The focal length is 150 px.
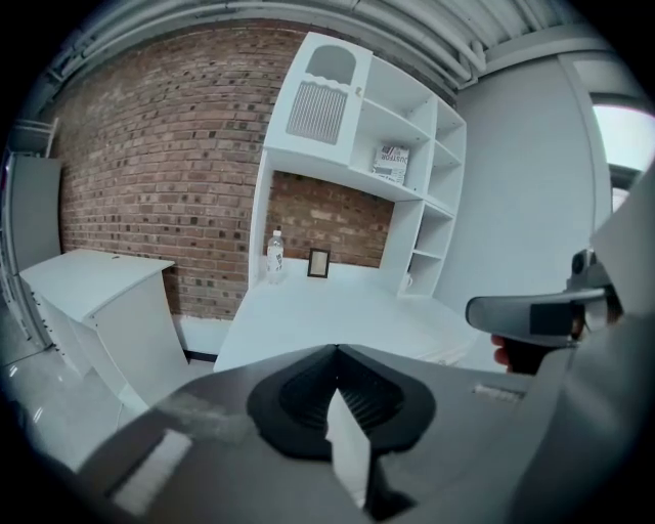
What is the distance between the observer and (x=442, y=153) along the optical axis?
2.000 feet

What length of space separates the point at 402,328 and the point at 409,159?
32.58 inches

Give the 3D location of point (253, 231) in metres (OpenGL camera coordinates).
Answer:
(-0.265, 0.111, -0.488)

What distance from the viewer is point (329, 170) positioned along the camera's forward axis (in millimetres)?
562

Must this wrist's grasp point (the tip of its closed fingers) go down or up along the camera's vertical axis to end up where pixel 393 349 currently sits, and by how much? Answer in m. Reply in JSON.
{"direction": "down", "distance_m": 0.187}

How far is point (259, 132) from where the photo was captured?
0.60 meters

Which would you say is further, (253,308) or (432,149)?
(432,149)

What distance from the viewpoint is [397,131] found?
57.5 cm

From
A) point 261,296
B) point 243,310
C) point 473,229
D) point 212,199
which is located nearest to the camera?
point 243,310

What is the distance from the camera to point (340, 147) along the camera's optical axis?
46.0 cm

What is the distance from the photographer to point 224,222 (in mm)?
700

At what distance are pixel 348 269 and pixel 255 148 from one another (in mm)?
824

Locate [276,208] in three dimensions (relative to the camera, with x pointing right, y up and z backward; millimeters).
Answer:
(-281, 291, -750)

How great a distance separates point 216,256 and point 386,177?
99.9 cm

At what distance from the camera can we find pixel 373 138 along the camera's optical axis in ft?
2.23

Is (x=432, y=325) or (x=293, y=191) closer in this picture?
(x=432, y=325)

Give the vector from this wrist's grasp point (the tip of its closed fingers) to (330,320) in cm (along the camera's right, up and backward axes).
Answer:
(-1.1, -12.6, -36.1)

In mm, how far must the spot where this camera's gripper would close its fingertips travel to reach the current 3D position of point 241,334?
340

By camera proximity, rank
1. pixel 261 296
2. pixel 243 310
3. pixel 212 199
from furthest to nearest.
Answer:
pixel 212 199 → pixel 261 296 → pixel 243 310

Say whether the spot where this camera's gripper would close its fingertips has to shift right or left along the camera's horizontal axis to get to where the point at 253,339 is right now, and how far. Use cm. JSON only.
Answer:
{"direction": "left", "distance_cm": 19.5}

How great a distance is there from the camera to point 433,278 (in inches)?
32.32

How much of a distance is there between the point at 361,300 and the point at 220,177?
0.92 meters

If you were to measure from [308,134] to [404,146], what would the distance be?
0.58 metres

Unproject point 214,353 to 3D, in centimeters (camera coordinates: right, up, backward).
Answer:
(-83.7, -64.3, -86.0)

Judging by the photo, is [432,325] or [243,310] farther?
[432,325]

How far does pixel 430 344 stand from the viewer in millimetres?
421

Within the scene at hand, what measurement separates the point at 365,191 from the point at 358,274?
473mm
